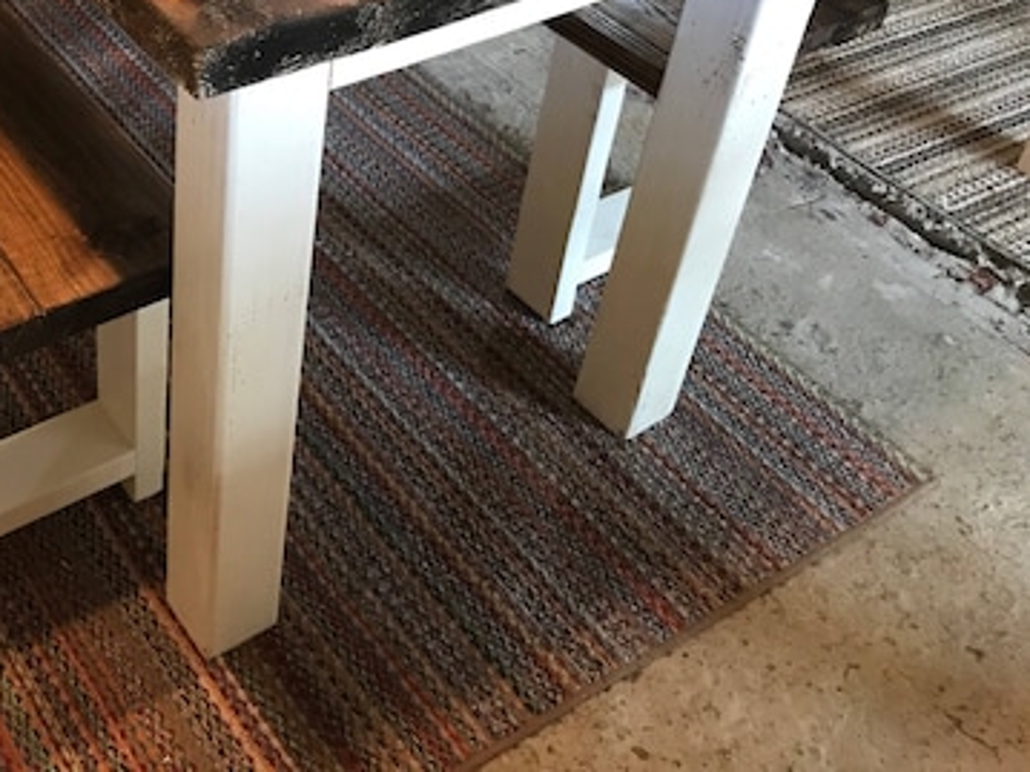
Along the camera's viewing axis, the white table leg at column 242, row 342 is 2.13 metres out.
